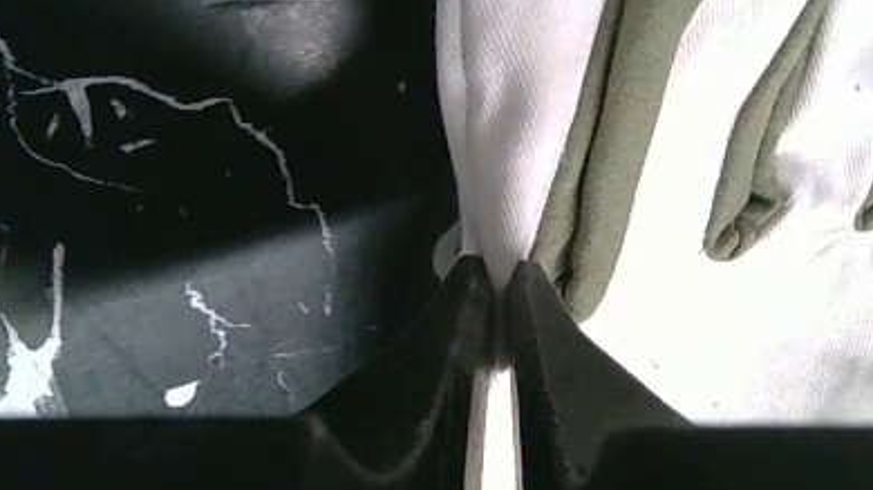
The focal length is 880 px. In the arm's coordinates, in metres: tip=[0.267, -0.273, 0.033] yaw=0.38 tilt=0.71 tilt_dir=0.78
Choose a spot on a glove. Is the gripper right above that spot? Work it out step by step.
Glove: at (726, 108)
Where the gripper would land: (429, 217)
Error right in the image: about 0.040 m
Error up in the image: about 0.024 m
Image right, in the arm's axes = (cos(yaw), sin(yaw)) = (cos(0.38), sin(0.38)) = (0.929, 0.371)
Image up, in the arm's axes = (-sin(yaw), cos(yaw)) = (-0.371, 0.929)
Move = error right * image right + error up * image up = 0.040 * (0.929, 0.371) + 0.024 * (-0.371, 0.929) = (0.028, 0.037) m
New position = tip + move = (0.267, -0.273) + (0.028, 0.037) = (0.295, -0.236) m
Length of the move = sqrt(0.028^2 + 0.037^2) = 0.046 m
Lined up (within 0.02 m)? 0.046 >= 0.02, so no
